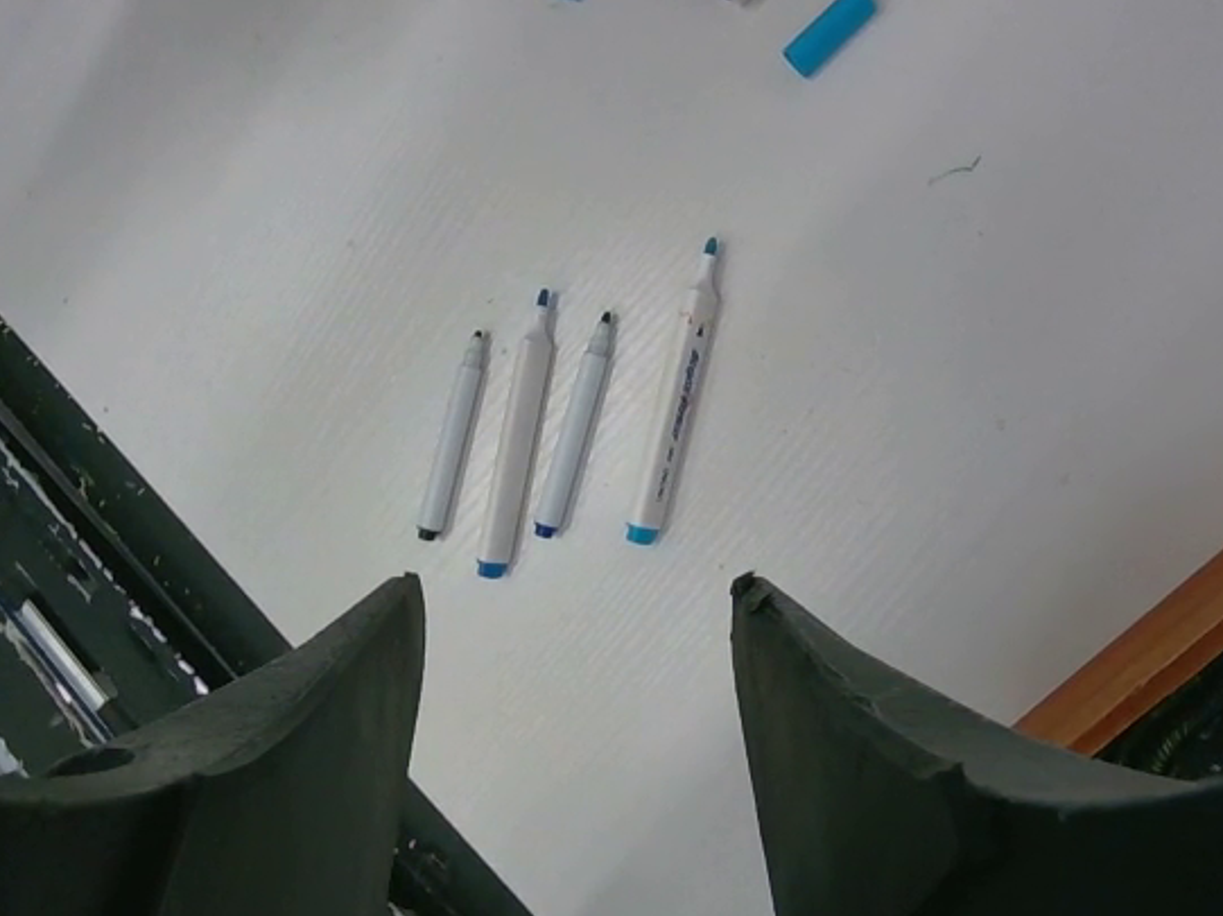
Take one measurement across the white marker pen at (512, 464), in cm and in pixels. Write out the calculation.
True span: about 11.1 cm
Edge pixels: (491, 578), (546, 289)
Apparent span = sqrt((546 - 491)^2 + (578 - 289)^2) = 294 px
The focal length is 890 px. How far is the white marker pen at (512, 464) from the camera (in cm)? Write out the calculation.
Distance from the camera = focal length * true span / apparent span = 890 * 11.1 / 294 = 33.6 cm
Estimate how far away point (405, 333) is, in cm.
35.8
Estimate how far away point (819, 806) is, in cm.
9.5
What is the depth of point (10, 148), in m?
0.43
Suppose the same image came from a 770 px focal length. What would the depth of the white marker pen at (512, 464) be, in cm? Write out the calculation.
Distance from the camera = focal length * true span / apparent span = 770 * 11.1 / 294 = 29.1 cm
